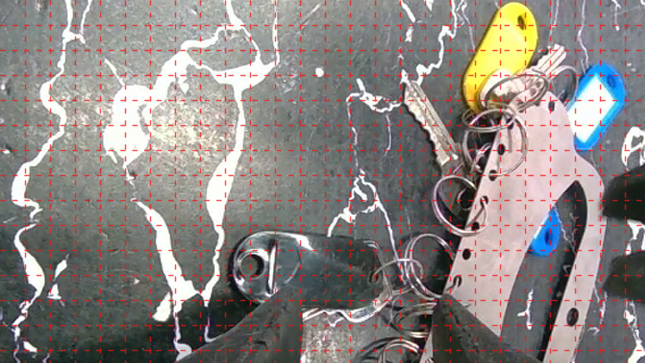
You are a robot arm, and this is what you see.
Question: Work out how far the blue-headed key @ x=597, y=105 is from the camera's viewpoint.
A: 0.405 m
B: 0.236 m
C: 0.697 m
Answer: B

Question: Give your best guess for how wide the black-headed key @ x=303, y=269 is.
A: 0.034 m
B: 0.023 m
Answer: B

